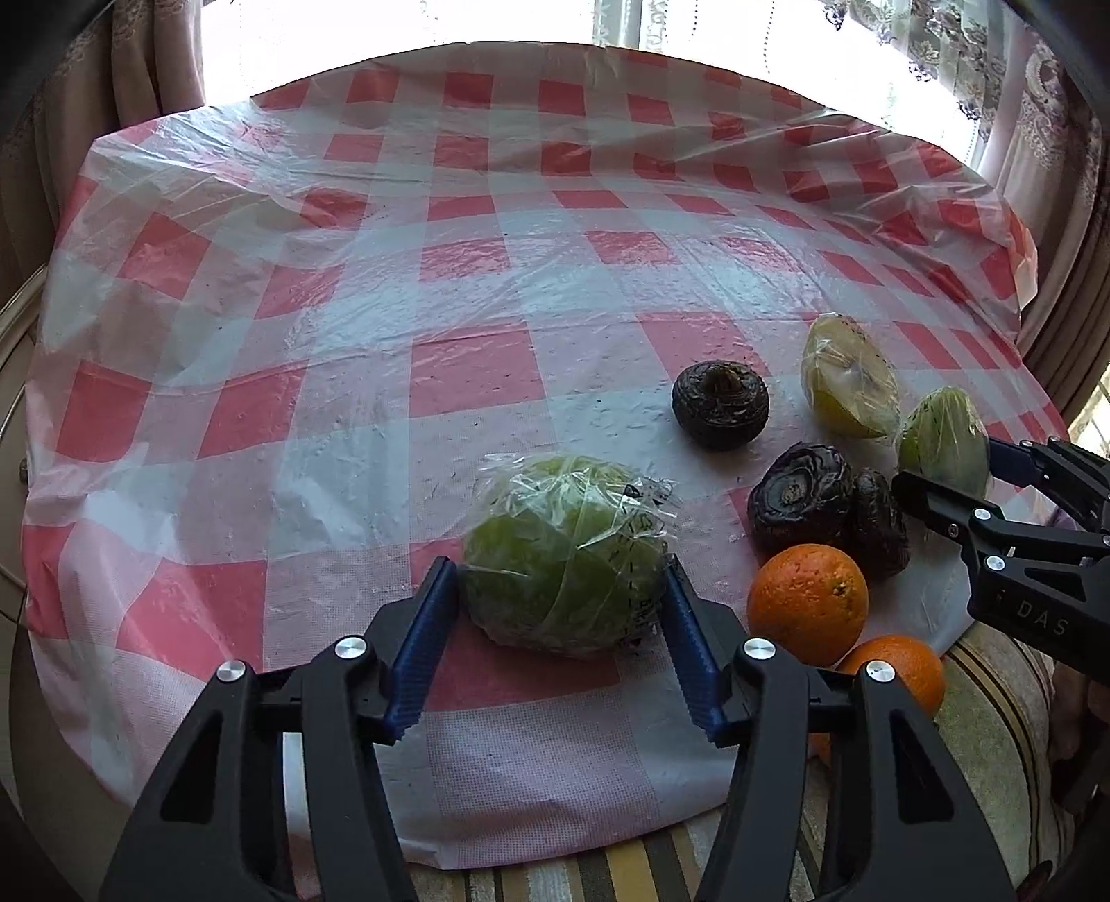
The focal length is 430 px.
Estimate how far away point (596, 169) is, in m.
0.394
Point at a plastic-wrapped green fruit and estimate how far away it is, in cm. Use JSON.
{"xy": [564, 549], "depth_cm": 9.8}
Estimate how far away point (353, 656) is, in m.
0.069
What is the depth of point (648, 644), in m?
0.117
